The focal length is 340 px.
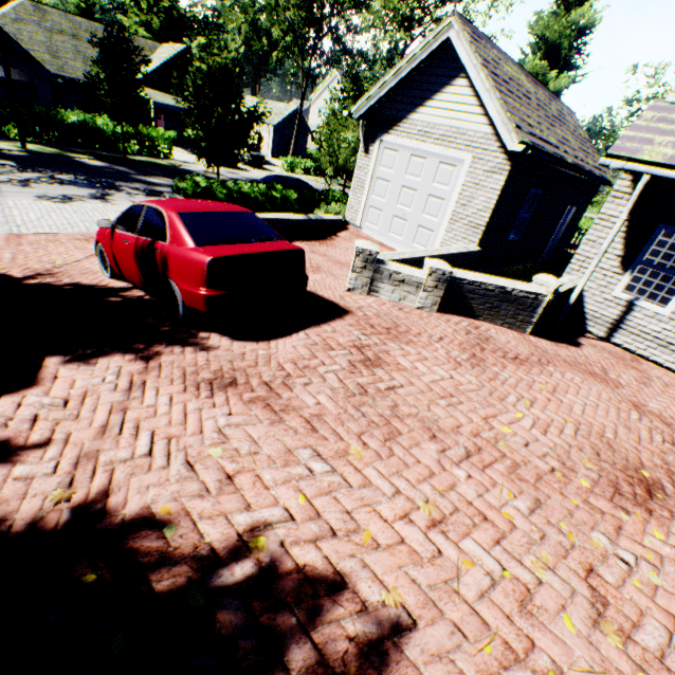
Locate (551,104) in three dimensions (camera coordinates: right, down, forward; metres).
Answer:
(7.91, -8.60, 12.49)

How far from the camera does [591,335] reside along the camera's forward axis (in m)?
8.05

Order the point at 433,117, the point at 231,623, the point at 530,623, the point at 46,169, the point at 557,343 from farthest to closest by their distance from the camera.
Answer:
the point at 46,169
the point at 433,117
the point at 557,343
the point at 530,623
the point at 231,623

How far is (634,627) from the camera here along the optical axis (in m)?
2.41

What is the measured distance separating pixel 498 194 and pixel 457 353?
19.3 feet

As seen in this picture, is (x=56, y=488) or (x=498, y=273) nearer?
(x=56, y=488)

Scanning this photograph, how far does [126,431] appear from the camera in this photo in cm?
305

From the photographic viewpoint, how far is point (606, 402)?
522cm

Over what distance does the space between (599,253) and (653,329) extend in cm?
224

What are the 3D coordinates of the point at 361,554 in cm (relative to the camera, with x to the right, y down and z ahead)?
(17, 158, 245)

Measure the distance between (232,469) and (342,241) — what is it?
1001cm

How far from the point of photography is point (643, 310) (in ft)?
24.0

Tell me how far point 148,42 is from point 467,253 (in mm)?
40129

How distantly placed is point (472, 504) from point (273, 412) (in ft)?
6.70

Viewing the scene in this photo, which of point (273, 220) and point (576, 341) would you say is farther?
point (273, 220)

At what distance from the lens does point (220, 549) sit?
229 centimetres

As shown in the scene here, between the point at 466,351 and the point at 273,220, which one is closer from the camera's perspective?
the point at 466,351

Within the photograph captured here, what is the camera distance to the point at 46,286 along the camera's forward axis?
599 cm

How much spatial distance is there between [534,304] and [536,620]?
555 cm

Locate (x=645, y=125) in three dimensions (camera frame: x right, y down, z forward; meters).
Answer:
(5.77, -3.97, 6.33)

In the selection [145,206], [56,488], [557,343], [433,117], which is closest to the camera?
[56,488]

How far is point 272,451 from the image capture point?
3060 mm

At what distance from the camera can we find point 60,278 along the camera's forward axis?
21.1 ft
